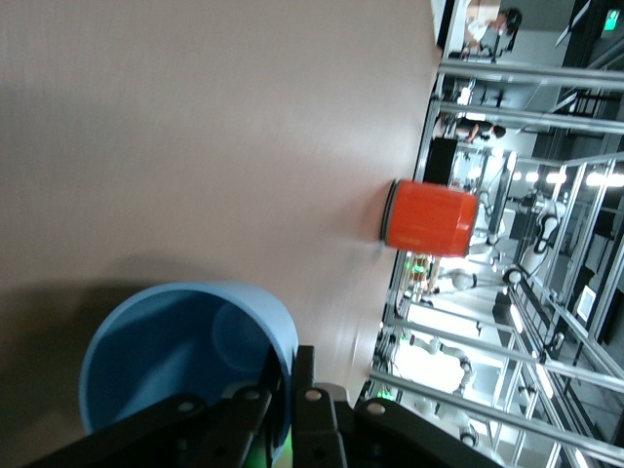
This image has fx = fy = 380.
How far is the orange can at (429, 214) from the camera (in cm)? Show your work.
Actual span ≈ 16.9 cm
Edges: (423, 252), (435, 184)
Span in pixels = √((435 − 423)² + (252 − 184)²) = 69 px
Depth = focal length × actual span ÷ span in pixels = 380 × 16.9 ÷ 69 = 93.1 cm
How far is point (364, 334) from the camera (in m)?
1.079
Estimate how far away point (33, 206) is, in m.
0.128
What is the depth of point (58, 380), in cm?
15.2
